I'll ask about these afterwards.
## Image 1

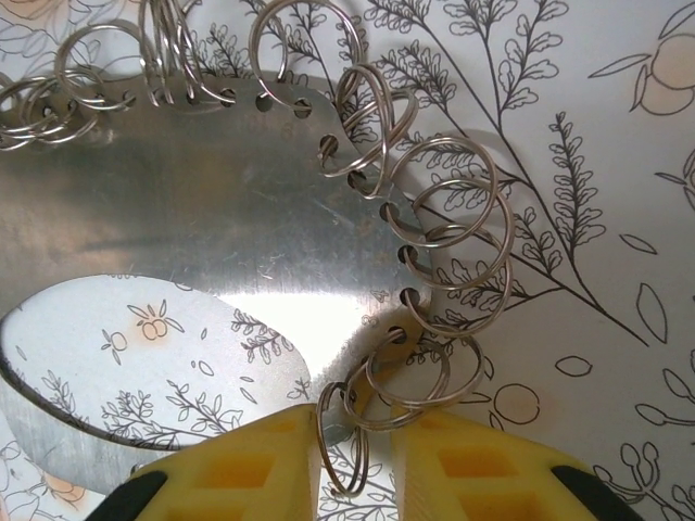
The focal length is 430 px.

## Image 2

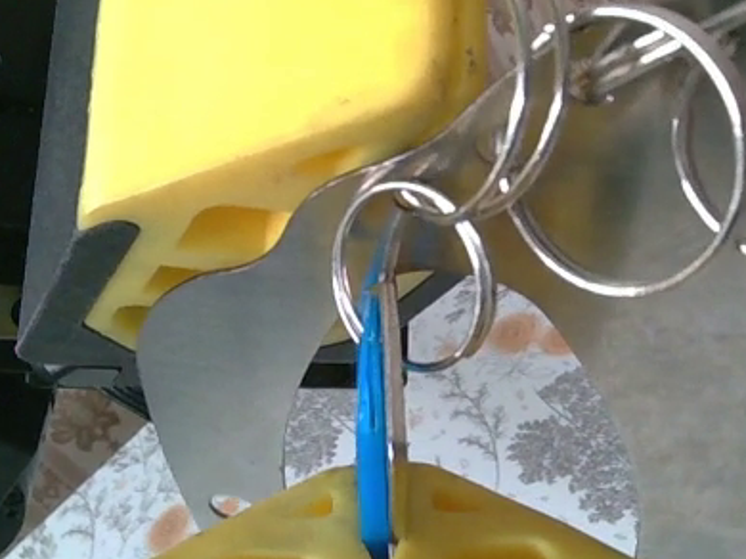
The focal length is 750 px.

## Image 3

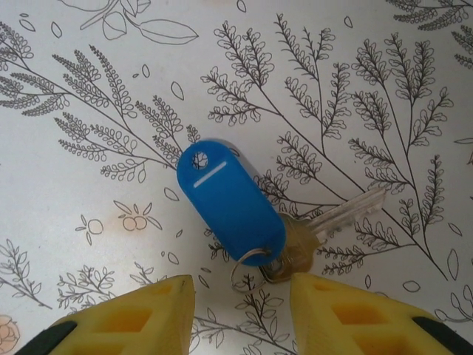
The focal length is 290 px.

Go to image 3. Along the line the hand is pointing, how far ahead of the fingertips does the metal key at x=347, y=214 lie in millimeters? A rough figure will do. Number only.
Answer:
19
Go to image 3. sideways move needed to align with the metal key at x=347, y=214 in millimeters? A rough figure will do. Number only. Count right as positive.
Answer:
+38
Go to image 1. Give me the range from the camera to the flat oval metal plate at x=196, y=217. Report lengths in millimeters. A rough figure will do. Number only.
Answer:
108
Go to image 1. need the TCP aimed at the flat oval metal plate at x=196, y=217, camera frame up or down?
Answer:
up
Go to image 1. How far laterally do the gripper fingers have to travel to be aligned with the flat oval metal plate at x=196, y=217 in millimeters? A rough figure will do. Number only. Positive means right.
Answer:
-40
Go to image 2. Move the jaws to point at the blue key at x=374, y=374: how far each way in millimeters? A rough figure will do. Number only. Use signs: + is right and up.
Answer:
-1, +26
